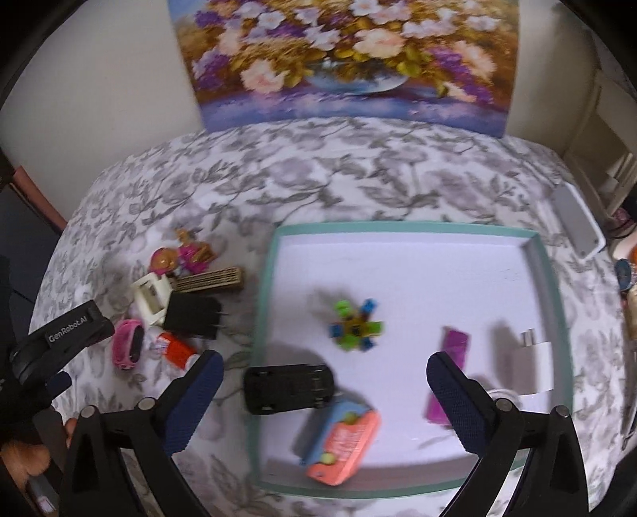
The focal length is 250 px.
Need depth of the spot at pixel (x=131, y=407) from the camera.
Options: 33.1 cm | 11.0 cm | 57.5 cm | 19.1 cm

19.1 cm

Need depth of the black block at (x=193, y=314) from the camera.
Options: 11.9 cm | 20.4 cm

20.4 cm

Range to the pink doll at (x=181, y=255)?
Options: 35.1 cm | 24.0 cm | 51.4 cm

24.0 cm

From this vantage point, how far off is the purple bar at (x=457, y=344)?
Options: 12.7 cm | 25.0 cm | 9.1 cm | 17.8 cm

17.8 cm

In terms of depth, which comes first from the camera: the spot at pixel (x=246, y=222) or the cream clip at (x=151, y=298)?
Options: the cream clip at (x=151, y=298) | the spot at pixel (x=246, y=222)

the cream clip at (x=151, y=298)

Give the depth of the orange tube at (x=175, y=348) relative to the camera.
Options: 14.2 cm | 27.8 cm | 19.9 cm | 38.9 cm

19.9 cm

